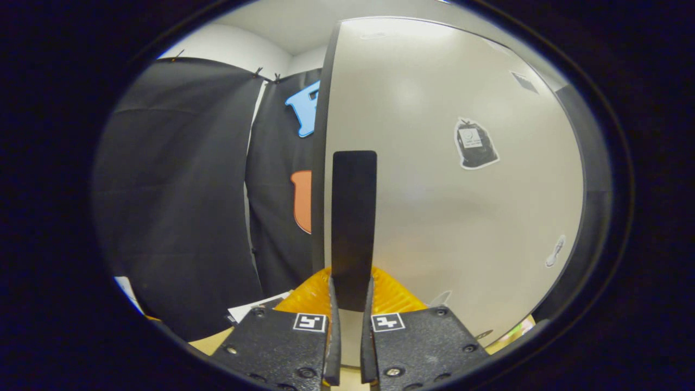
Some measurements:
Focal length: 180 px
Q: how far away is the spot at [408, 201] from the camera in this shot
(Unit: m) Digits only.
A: 0.137
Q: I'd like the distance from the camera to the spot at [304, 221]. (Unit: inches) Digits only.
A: 24.2
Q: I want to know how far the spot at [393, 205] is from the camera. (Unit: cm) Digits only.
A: 14.0
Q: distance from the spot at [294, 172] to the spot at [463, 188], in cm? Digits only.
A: 60.9
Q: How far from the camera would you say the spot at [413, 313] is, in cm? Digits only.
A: 6.3
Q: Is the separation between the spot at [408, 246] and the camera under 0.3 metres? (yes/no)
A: Yes
